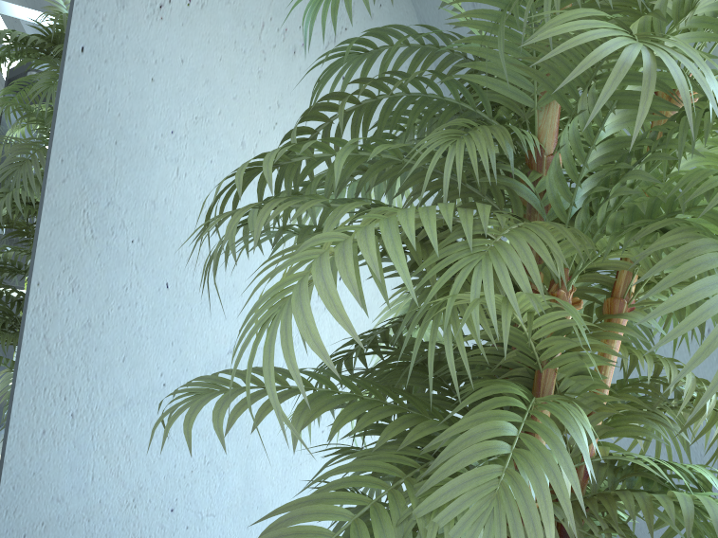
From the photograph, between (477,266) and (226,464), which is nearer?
(477,266)

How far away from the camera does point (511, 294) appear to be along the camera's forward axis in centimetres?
74

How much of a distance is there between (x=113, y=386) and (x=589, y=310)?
3.73ft

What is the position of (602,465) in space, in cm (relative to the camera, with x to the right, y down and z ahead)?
(31, 25, 107)

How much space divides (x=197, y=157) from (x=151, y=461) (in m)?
0.69

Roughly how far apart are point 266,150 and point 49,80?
1.65ft

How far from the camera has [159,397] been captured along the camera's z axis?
1896mm

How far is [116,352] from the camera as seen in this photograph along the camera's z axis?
72.1 inches

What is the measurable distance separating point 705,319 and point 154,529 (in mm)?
1569

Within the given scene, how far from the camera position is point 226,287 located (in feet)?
6.45

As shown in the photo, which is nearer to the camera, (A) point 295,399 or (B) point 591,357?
(B) point 591,357

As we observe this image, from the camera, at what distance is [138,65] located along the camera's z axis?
1807 millimetres

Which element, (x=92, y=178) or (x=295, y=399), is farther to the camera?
(x=295, y=399)

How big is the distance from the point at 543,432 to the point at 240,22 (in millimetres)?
1405

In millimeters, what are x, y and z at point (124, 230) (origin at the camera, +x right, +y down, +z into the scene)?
(-505, -83, 1820)

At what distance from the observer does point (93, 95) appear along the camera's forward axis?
176 centimetres

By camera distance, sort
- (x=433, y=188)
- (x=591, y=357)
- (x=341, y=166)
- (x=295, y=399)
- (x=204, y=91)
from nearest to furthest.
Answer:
(x=591, y=357), (x=341, y=166), (x=433, y=188), (x=204, y=91), (x=295, y=399)

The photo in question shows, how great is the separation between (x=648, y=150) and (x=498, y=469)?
488 millimetres

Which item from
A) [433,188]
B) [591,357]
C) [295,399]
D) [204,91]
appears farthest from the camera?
[295,399]

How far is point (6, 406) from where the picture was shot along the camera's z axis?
5.68 feet

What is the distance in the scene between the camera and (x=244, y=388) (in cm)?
90

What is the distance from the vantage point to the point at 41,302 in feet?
5.69

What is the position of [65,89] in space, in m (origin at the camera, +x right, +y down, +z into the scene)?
(-0.60, -0.37, 1.73)
